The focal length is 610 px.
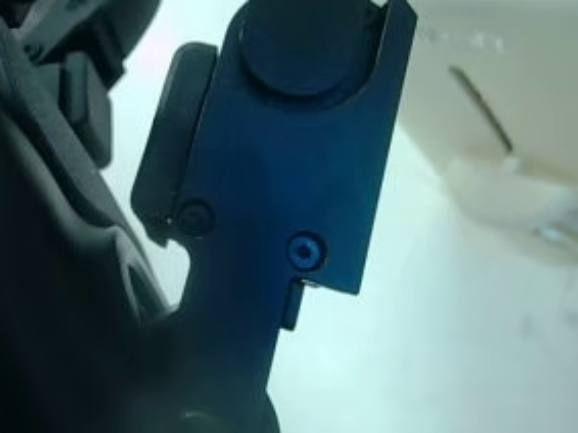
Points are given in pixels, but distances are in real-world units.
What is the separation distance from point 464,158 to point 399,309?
83 mm

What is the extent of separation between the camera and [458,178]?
17.8 cm

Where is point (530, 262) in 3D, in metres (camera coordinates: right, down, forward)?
(0.077, 0.014, 0.223)

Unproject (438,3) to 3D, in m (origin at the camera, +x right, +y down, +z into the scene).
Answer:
(0.029, -0.042, 0.121)

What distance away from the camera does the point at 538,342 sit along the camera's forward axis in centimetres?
21.2

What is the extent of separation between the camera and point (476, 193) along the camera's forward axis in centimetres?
17.5

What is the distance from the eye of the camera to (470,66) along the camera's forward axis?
0.134 meters

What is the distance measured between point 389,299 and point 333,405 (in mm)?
43

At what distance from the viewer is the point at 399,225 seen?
25.4cm

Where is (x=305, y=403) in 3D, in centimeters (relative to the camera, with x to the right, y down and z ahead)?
(0.5, 6.9, 24.4)

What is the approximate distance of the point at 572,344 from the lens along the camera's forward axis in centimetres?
20.7

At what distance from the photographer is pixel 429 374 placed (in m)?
0.225

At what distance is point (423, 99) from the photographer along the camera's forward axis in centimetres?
15.7

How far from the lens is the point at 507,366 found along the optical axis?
0.214m

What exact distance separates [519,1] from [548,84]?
23 millimetres
